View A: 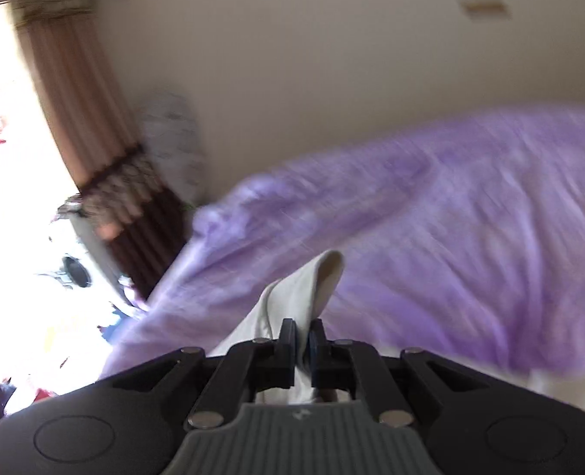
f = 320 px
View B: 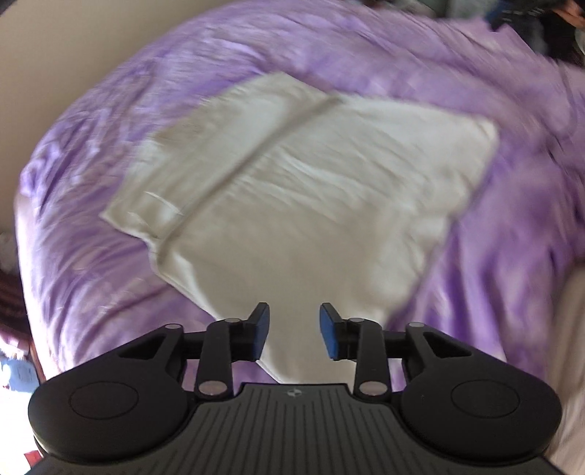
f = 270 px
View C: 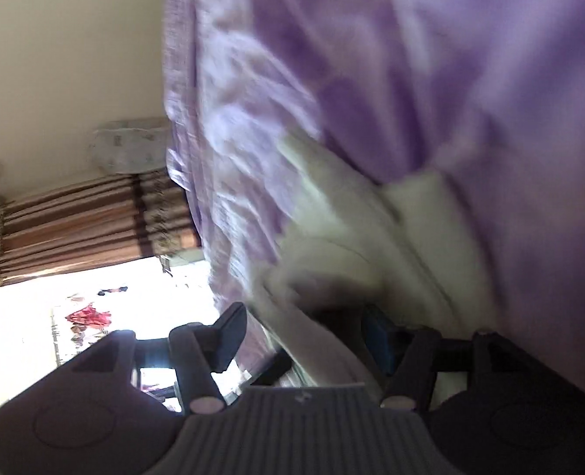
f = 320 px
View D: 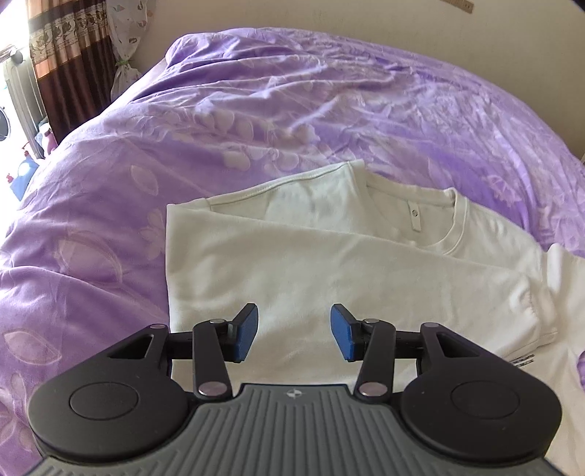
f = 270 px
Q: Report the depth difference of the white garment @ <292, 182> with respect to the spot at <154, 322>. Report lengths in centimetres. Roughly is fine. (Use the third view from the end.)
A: It's 11 cm deeper.
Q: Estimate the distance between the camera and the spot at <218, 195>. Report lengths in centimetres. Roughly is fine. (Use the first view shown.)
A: Approximately 214 cm.
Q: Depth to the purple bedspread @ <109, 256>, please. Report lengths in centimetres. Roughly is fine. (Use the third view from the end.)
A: 38 cm or so.
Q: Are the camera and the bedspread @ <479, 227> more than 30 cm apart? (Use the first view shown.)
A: Yes
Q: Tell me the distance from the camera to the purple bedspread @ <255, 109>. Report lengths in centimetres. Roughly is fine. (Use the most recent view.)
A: Close to 36 cm.
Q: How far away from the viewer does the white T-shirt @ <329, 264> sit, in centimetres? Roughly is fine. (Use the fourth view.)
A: It's about 25 cm away.
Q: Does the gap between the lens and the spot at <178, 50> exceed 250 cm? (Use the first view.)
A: No
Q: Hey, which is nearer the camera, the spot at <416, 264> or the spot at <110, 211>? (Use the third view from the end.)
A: It's the spot at <416, 264>.
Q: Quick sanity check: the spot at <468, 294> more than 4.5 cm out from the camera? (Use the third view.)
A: Yes
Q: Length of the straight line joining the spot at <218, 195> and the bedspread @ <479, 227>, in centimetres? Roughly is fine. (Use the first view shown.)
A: Somewhere around 184 cm.
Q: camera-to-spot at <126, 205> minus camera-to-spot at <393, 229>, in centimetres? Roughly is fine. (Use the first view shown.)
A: The spot at <126, 205> is 92 cm farther back.
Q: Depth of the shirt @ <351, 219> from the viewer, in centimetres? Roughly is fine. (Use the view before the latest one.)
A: About 13 cm.
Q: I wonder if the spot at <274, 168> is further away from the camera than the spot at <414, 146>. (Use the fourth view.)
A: No
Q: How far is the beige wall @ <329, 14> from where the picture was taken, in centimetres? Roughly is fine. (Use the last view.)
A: 117 cm, roughly.
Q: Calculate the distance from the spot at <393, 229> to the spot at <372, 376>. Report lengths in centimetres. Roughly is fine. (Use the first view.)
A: Roughly 59 cm.
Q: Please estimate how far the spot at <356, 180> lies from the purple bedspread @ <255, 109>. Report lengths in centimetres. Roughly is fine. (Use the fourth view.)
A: It comes to 19 cm.
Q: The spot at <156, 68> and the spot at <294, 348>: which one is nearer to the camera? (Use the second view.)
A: the spot at <294, 348>
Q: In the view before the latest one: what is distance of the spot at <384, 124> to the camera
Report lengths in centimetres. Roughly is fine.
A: 13 cm from the camera.
